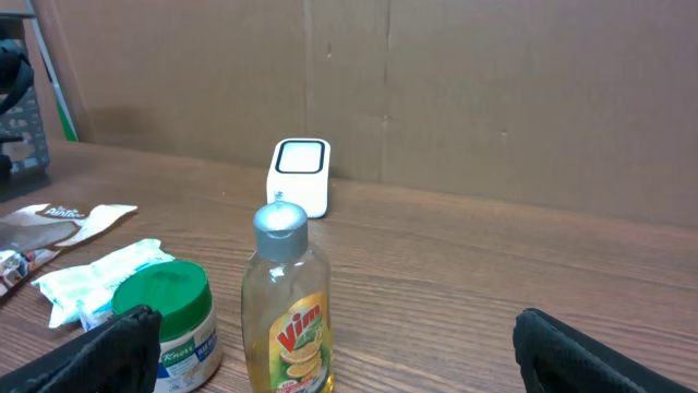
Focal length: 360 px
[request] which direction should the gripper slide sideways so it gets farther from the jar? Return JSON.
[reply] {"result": "right"}
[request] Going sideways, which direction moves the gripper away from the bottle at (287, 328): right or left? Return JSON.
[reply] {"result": "right"}
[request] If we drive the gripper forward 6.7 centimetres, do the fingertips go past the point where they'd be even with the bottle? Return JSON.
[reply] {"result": false}
